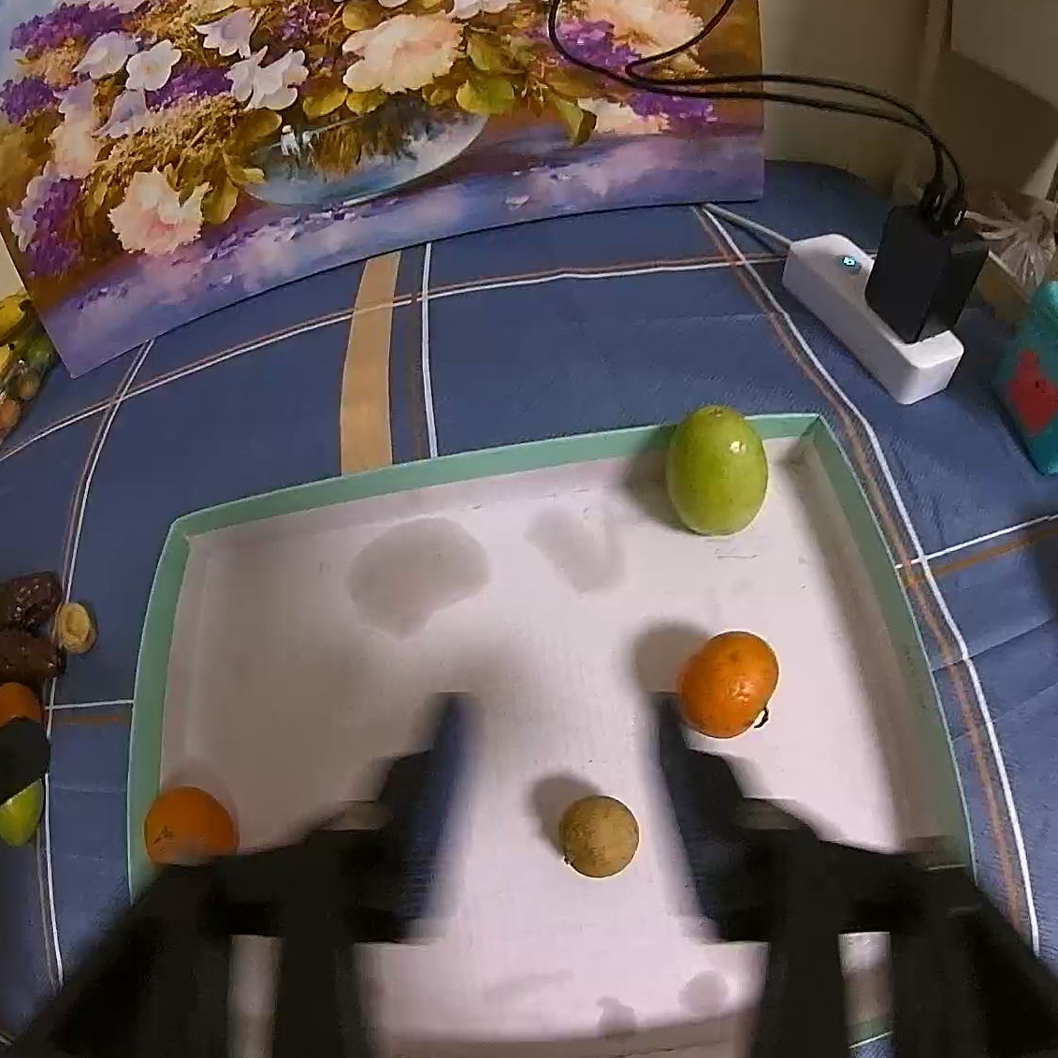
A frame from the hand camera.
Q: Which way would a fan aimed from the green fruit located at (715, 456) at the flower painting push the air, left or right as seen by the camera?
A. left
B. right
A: A
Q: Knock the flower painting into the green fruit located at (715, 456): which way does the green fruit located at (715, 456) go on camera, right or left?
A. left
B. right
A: B
